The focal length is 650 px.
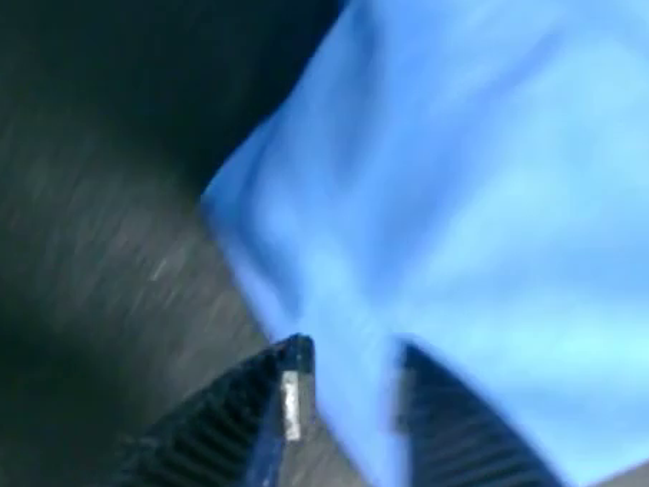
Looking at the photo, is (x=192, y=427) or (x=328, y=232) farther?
(x=328, y=232)

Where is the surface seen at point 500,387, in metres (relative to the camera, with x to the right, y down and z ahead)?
(0.045, 0.037, 0.166)

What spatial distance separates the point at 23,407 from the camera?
165mm

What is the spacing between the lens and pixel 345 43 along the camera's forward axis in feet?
0.465

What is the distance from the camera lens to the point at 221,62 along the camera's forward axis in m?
0.143

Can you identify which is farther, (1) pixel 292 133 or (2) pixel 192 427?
(1) pixel 292 133

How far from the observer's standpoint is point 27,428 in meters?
0.167

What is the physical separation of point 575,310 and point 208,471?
0.105 meters

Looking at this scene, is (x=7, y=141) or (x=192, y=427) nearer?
(x=192, y=427)

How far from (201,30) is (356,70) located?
0.034 m

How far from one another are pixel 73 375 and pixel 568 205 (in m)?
0.127

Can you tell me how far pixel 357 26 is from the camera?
140mm

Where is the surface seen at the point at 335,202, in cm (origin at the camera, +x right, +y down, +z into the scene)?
(0.3, -0.9, 15.1)

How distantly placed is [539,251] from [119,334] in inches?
4.09

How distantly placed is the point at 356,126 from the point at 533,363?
7.5cm

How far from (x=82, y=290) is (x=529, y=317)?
0.109 meters

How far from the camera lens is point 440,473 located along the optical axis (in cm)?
9.1

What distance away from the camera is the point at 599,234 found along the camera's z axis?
156mm

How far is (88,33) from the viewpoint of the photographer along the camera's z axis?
140 millimetres

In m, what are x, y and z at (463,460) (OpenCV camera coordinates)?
(0.020, 0.031, 0.094)

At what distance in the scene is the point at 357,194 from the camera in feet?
0.494
